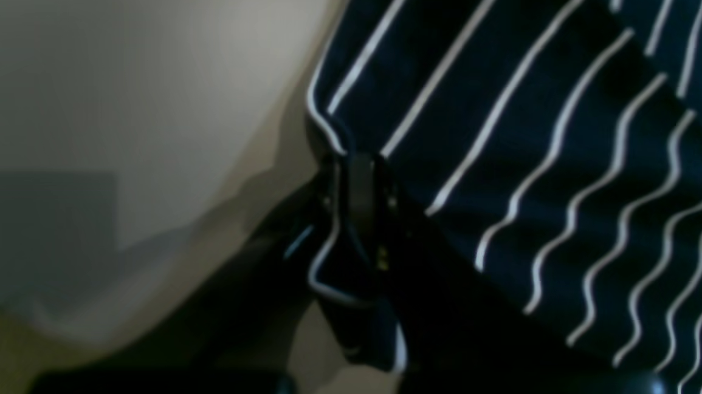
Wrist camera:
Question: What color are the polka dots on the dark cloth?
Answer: The cloth has no polka dots; it has thin pale stripes.

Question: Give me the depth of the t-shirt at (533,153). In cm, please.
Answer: 13.4 cm

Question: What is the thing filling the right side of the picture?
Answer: Dark striped fabric

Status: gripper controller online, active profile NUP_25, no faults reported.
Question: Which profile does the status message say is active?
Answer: NUP_25

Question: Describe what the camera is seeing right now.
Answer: A dark piece of fabric with thin pale stripes lies bunched and wrinkled over a plain greyish surface. The dark tips of a gripper appear to be pinching its edge near the middle. The lighting is dim and there is a shadow on the left.

